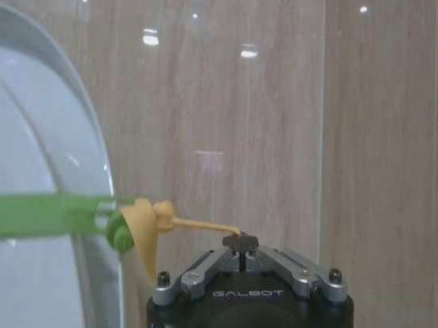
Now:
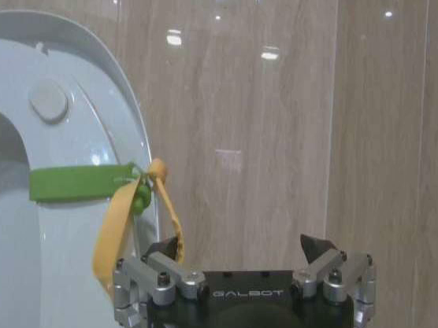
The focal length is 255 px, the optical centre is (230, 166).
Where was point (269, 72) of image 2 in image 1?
[254, 66]
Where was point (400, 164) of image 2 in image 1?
[409, 162]
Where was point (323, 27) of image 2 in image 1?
[311, 15]
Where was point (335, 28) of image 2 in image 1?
[324, 16]
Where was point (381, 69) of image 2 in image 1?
[380, 57]
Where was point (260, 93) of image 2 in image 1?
[245, 90]
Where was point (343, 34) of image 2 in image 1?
[332, 22]
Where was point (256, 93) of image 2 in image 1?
[240, 90]
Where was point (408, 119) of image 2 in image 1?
[417, 111]
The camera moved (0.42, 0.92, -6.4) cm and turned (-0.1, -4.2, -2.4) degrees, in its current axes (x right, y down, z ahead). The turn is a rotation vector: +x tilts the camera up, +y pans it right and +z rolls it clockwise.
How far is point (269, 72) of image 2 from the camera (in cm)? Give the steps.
In image 1: (254, 66)
Lens distortion: small, but non-square pixels can throw off triangulation
Depth ≈ 56.3 cm
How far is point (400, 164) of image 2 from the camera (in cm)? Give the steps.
In image 1: (409, 162)
Lens distortion: small
Corrected for the turn = (409, 162) rotated by (0.1, 4.2, 2.4) degrees = (438, 170)
Shift in x = 438 - 400 = 38 px
Pixels from centre = 438 - 230 = 208 px
Depth = (focal length · move right - pixels from centre · move ahead) / shift = (255 · 0.42 - 208 · (-6.4)) / 38 = (107.1 - (-1331.2)) / 38 = 1438.3 / 38 = 37.9 cm
